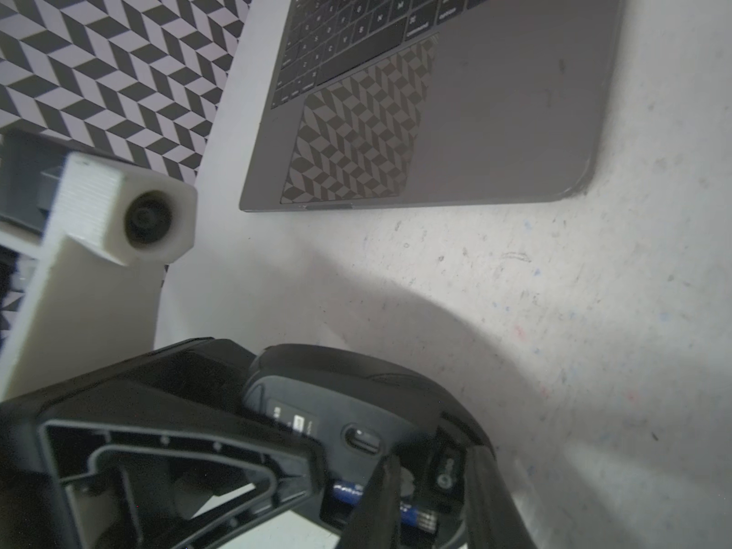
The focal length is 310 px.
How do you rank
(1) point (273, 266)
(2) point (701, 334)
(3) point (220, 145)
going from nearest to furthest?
(2) point (701, 334)
(1) point (273, 266)
(3) point (220, 145)

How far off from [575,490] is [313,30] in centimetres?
31.9

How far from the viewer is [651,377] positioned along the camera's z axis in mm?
76

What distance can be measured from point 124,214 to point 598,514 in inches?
6.71

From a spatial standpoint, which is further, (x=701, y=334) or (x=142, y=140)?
(x=142, y=140)

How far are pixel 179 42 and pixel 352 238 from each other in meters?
0.440

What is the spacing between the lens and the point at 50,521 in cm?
10.5

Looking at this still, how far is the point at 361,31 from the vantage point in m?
0.208

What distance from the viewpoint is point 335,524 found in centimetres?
10.6

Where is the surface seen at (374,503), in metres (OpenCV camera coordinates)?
(0.002, 0.047, 0.067)

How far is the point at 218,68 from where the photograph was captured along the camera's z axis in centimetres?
46.8

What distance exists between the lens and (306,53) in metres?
0.261

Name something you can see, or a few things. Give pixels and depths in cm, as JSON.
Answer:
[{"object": "table", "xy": [661, 332], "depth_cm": 7.6}]

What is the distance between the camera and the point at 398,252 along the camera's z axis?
149 millimetres

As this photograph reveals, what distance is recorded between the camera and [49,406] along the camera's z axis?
0.347ft

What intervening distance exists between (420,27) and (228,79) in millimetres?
386

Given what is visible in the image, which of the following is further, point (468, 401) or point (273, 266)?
point (273, 266)

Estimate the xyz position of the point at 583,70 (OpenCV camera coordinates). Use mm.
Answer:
(75, -65, 99)
